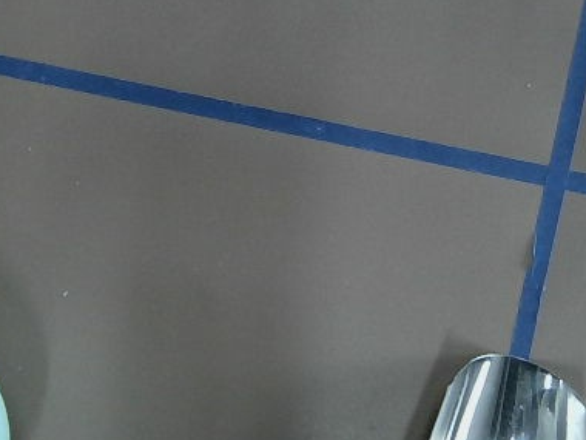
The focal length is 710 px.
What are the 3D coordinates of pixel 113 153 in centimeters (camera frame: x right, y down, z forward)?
(-8.8, -3.3, 35.5)

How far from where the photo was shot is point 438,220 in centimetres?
34.4

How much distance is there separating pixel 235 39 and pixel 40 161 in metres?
0.114

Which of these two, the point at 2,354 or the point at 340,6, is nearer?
the point at 340,6

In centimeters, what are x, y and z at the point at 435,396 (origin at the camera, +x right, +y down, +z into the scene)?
(6.9, 8.5, 35.0)

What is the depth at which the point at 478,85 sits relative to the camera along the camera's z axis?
338 mm

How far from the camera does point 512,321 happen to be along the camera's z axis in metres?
0.344

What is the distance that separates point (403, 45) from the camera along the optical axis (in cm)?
34.0

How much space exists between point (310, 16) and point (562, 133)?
0.442ft

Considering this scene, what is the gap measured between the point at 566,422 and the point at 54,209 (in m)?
0.265

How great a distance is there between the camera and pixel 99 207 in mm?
358

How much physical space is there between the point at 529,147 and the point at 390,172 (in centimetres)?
6.8

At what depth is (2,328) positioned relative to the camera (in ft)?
1.199

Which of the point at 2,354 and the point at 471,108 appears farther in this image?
the point at 2,354

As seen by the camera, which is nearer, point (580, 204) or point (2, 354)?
point (580, 204)

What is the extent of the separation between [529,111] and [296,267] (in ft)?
0.446

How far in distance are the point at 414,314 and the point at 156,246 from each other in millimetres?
131

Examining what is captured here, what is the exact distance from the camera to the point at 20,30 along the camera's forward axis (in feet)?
1.165

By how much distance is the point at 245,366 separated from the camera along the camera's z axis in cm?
35.7

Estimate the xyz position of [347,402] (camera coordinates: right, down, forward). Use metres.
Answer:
(0.027, 0.089, 0.353)

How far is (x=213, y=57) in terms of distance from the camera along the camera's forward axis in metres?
0.348
